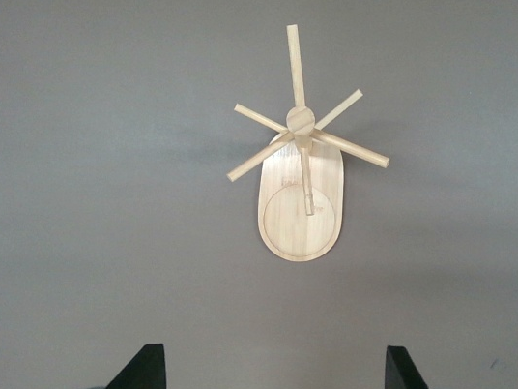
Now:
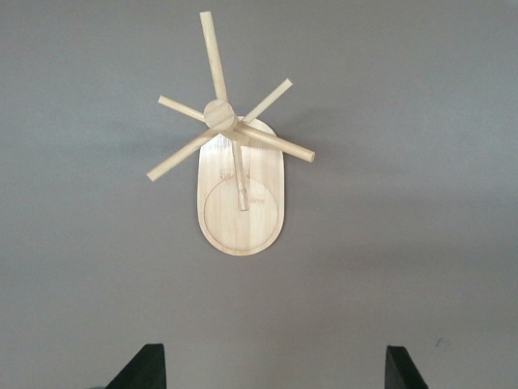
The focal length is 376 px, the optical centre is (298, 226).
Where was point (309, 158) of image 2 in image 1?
[384, 163]
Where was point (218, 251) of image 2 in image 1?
[275, 255]
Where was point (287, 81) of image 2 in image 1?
[358, 92]
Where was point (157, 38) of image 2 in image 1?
[230, 52]
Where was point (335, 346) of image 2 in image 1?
[385, 359]
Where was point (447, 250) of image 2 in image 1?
[507, 267]
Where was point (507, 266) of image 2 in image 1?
out of view
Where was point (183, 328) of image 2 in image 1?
[236, 329]
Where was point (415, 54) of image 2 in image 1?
[480, 68]
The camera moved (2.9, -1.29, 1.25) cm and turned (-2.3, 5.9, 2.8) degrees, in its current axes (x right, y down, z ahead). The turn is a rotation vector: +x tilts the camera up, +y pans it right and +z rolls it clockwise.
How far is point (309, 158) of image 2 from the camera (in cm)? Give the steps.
In image 1: (384, 163)
Lens distortion: small
Without the rotation = (384, 163) rotated by (2.3, -5.9, -2.8) degrees = (341, 145)
Disparity in x = 341 − 309 = 32 px
Pixels from centre = 341 − 298 = 43 px
Depth = (focal length × move right − pixels from centre × move ahead) ÷ disparity = (376 × 2.9 − 43 × 1.25) ÷ 32 = (1090.4 − 53.75) ÷ 32 = 1036.65 ÷ 32 = 32.4 cm
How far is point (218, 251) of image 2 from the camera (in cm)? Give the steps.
In image 1: (275, 255)
Lens distortion: small
Without the rotation = (275, 255) rotated by (2.3, -5.9, -2.8) degrees = (237, 242)
Disparity in x = 237 − 218 = 19 px
Pixels from centre = 237 − 298 = -61 px
Depth = (focal length × move right − pixels from centre × move ahead) ÷ disparity = (376 × 2.9 − (-61) × 1.25) ÷ 19 = (1090.4 − (-76.25)) ÷ 19 = 1166.65 ÷ 19 = 61.4 cm
